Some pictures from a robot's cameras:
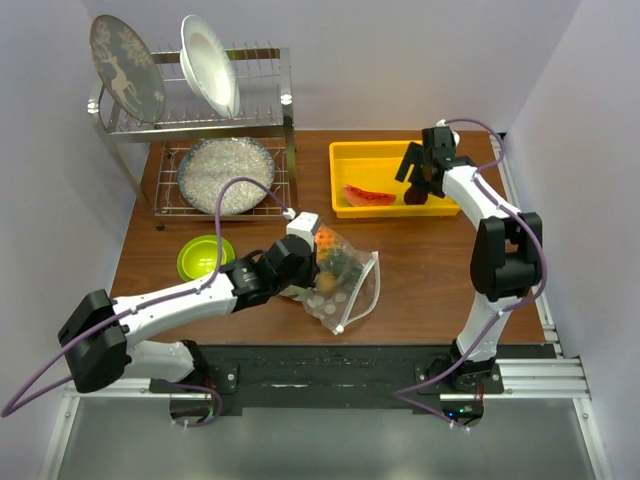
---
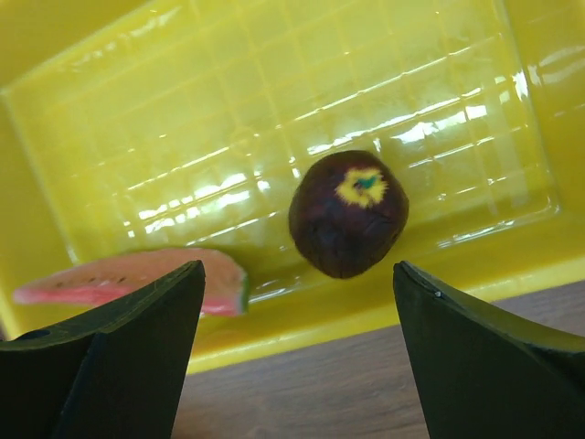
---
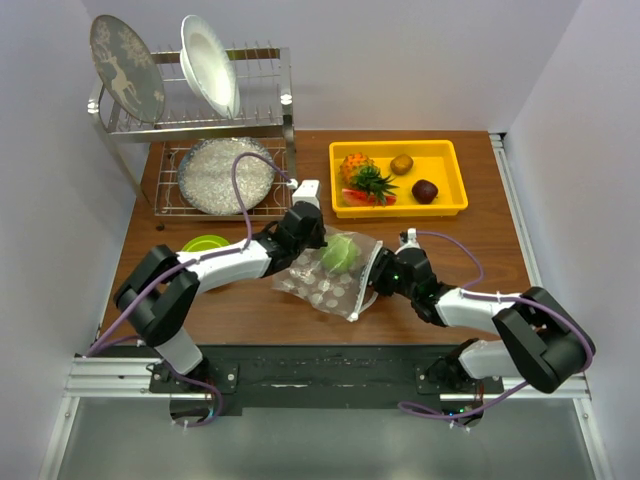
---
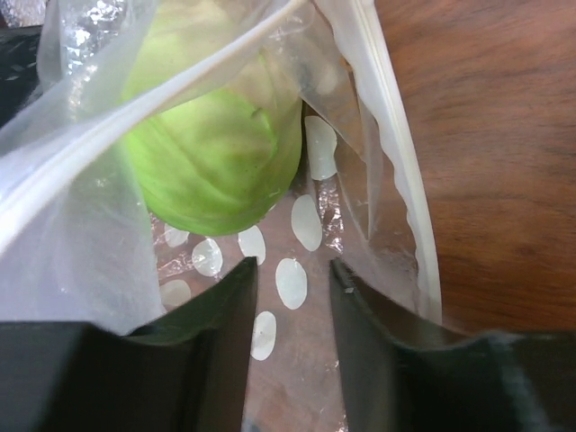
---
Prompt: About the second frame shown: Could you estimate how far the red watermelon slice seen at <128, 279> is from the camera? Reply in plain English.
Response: Estimated at 22.7 cm.

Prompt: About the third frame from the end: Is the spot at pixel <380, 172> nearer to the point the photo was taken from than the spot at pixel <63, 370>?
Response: no

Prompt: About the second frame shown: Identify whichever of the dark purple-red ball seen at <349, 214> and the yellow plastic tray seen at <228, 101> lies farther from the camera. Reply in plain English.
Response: That would be the yellow plastic tray.

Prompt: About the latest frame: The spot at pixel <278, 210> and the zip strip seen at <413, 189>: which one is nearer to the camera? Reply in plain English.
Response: The nearer one is the zip strip seen at <413, 189>.

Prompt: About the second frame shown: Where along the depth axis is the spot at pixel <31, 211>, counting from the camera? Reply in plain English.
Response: Approximately 26.7 cm.

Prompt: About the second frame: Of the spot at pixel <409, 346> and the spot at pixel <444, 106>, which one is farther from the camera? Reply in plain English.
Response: The more distant is the spot at pixel <444, 106>.

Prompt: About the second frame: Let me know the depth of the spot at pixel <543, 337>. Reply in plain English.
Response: That's 7.1 cm.

